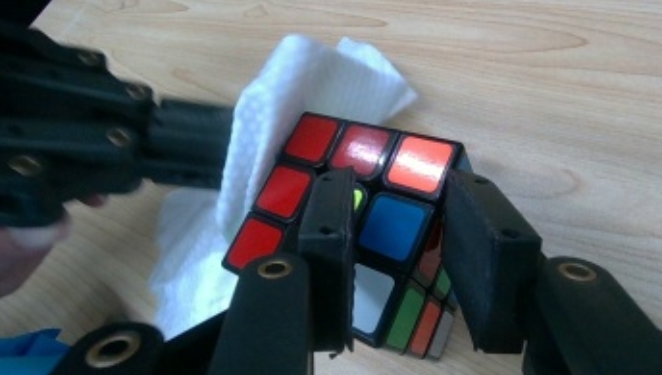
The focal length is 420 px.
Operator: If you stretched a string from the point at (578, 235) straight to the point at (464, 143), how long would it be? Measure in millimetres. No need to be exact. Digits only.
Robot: 56
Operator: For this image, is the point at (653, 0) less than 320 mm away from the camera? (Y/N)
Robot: Y
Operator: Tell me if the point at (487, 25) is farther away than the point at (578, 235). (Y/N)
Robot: Y
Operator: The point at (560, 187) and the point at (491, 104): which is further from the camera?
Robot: point at (491, 104)
